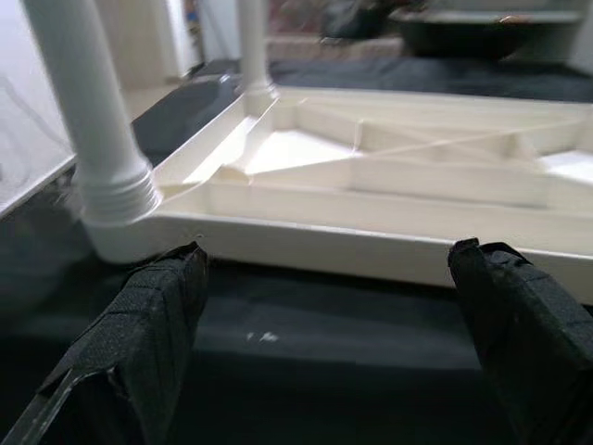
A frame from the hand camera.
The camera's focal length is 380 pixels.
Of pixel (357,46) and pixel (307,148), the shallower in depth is pixel (307,148).
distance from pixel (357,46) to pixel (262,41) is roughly 75.7 cm
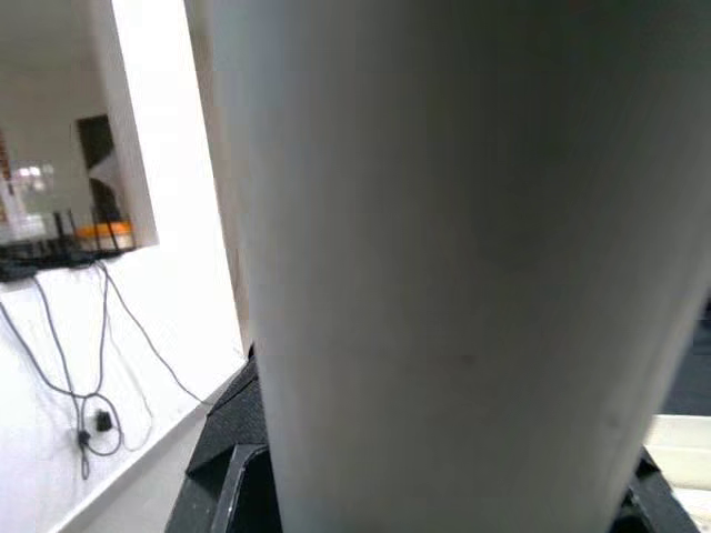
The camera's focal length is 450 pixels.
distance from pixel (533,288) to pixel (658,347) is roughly 2.1 cm
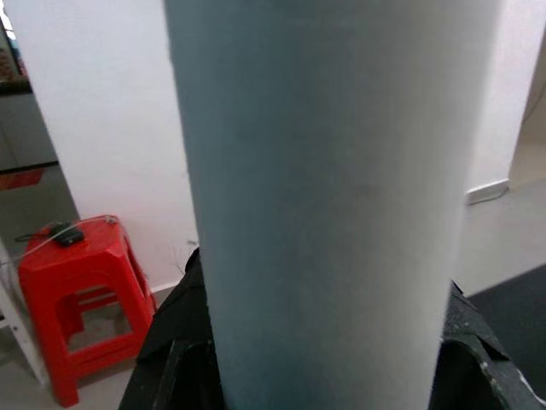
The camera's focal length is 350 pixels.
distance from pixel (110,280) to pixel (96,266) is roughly 5.4 cm
